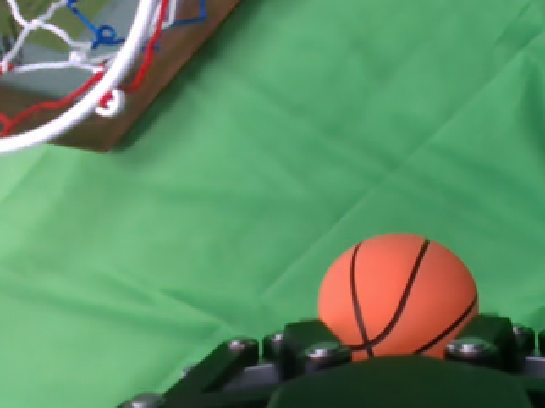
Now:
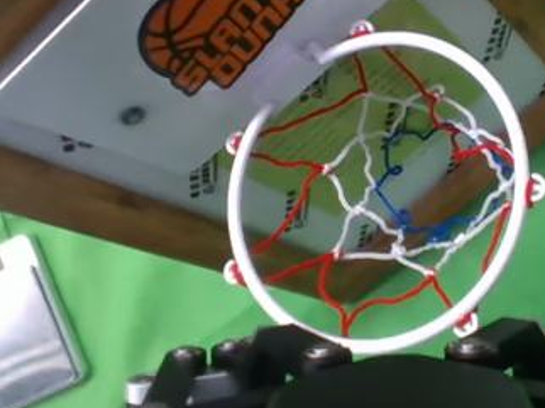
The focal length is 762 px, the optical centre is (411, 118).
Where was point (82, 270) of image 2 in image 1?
out of view
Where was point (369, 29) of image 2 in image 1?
out of view
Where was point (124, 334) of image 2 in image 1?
out of view
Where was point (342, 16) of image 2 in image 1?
out of view
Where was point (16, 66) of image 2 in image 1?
out of view
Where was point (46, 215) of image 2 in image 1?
out of view
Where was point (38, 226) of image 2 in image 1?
out of view
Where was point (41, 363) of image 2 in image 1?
out of view
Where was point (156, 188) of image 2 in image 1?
out of view
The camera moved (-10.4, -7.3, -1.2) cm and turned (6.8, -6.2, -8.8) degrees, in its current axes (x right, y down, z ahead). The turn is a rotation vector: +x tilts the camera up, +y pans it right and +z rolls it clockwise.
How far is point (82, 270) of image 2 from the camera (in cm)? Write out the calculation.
In image 1: out of view, so can't triangulate
Depth by eye ≈ 62.9 cm
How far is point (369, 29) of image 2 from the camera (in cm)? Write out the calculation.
In image 1: out of view, so can't triangulate
Depth by eye ≈ 36.3 cm
